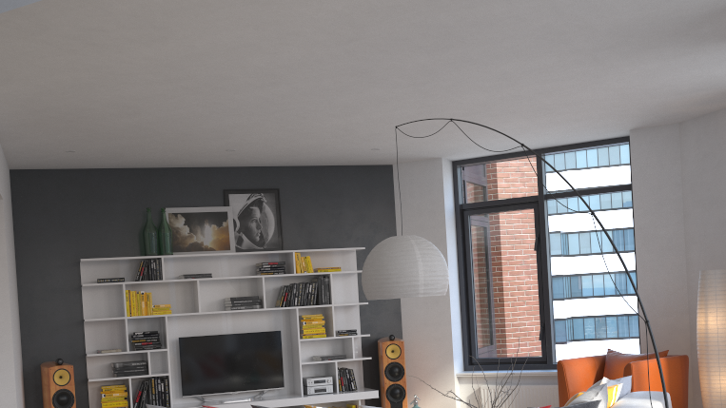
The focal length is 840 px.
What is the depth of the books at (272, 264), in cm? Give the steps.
Opposite edges: (256, 265), (285, 264)
Physical span ≈ 30.8 cm
Apparent span = √((285 - 256)² + (265 - 264)²) = 29 px
Distance = focal length · physical span / apparent span = 840 · 30.8 / 29 = 892.1 cm
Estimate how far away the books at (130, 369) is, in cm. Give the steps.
Opposite edges: (112, 369), (147, 367)
Physical span ≈ 36.2 cm
Apparent span = √((147 - 112)² + (369 - 367)²) = 35 px
Distance = focal length · physical span / apparent span = 840 · 36.2 / 35 = 868.8 cm
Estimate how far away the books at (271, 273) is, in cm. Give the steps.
Opposite edges: (257, 274), (285, 273)
Physical span ≈ 29.9 cm
Apparent span = √((285 - 257)² + (274 - 273)²) = 28 px
Distance = focal length · physical span / apparent span = 840 · 29.9 / 28 = 897.0 cm
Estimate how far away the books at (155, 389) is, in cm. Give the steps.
Opposite edges: (153, 377), (160, 406)
Physical span ≈ 30.7 cm
Apparent span = √((160 - 153)² + (406 - 377)²) = 30 px
Distance = focal length · physical span / apparent span = 840 · 30.7 / 30 = 859.6 cm
